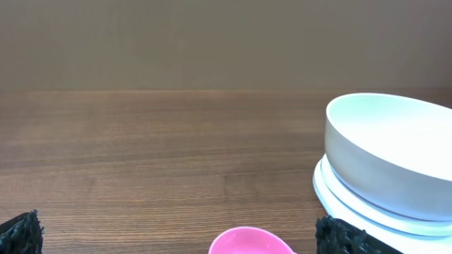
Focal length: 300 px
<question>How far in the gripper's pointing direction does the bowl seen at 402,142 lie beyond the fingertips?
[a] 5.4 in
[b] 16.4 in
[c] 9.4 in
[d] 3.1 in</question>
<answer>[c] 9.4 in</answer>
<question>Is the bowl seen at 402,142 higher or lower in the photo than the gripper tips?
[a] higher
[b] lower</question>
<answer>[a] higher</answer>
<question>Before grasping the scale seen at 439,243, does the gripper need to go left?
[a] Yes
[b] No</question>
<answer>[b] No</answer>
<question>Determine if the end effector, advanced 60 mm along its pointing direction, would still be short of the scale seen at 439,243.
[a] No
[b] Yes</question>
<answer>[b] Yes</answer>
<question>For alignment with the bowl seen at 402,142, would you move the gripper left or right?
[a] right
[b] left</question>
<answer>[a] right</answer>
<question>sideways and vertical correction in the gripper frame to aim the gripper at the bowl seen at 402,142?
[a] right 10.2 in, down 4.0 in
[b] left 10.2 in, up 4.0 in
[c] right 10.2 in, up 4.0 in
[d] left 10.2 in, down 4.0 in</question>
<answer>[a] right 10.2 in, down 4.0 in</answer>
